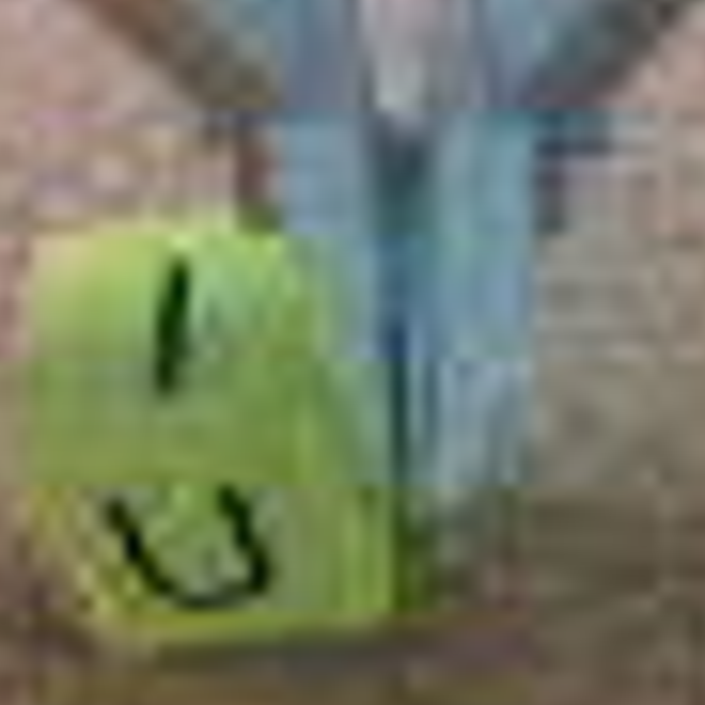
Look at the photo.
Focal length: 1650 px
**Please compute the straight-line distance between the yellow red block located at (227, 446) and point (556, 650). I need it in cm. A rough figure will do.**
5 cm

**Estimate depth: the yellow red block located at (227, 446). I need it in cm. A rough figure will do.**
17 cm

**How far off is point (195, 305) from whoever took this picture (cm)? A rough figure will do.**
18 cm

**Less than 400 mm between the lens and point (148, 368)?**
yes

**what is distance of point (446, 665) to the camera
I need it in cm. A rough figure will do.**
19 cm

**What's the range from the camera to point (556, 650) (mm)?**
192 mm

